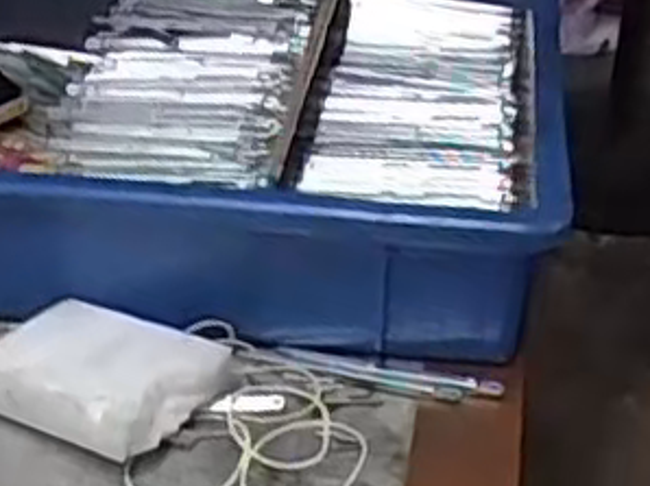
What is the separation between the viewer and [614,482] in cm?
139.8

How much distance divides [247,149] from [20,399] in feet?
0.612

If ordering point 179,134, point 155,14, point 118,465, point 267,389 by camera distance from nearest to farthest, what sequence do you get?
point 118,465, point 267,389, point 179,134, point 155,14

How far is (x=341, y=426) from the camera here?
0.489 meters

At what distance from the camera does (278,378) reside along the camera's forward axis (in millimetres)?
514

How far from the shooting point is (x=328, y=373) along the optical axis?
509 mm

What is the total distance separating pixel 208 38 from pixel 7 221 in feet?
0.621

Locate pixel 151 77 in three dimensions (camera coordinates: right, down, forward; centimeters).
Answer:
(-8.4, -8.1, 62.0)

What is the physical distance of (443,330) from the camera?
0.526 m

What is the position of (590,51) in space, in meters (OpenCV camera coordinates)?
(0.437, -0.319, 2.187)

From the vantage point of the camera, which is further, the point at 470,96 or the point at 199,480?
the point at 470,96

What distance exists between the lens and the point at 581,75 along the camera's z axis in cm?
218.8

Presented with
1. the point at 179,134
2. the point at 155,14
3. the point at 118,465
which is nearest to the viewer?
the point at 118,465

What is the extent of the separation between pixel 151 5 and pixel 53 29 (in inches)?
3.77

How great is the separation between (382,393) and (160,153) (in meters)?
0.176

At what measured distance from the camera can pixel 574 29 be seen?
2.130m

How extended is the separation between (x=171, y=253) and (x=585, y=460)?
0.998m

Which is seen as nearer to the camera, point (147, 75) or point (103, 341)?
point (103, 341)

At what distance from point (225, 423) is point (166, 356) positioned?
0.034m

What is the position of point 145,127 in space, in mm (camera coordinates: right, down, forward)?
(-86, -55, 607)

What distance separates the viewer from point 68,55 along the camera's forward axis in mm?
725

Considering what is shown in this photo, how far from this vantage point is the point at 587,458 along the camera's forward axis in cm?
142.8

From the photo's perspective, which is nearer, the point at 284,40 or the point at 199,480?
the point at 199,480
